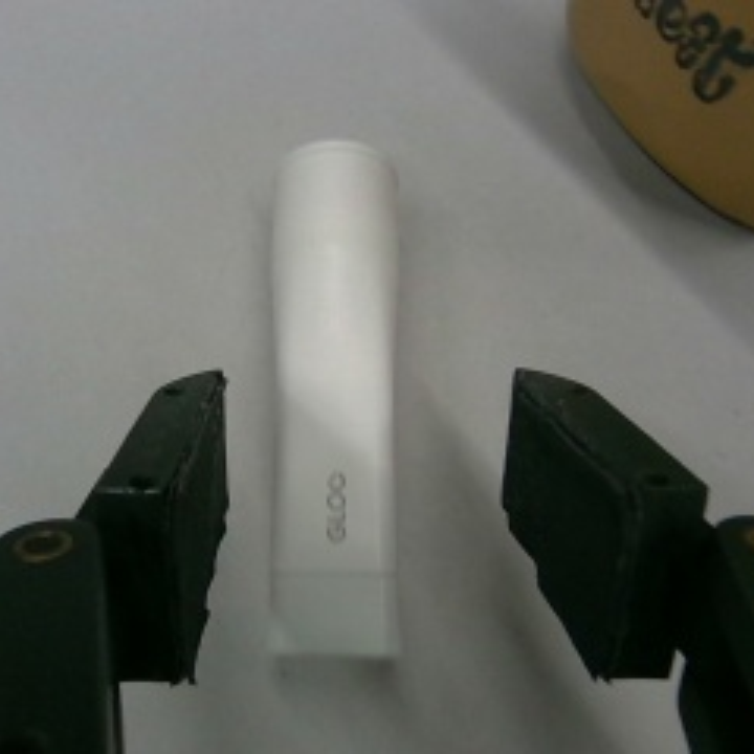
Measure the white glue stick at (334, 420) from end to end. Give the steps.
Actual span: about 9.7 cm
Edge pixels: (334, 142), (334, 651)
Span in pixels = 651 - 142 = 509 px
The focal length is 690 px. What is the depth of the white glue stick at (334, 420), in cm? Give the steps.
Distance = focal length * actual span / span in pixels = 690 * 9.7 / 509 = 13.1 cm
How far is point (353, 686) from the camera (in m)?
0.113
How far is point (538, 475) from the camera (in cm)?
8.7
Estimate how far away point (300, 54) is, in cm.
16.5
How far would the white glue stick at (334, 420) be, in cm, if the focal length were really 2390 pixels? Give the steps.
Distance = focal length * actual span / span in pixels = 2390 * 9.7 / 509 = 45.5 cm
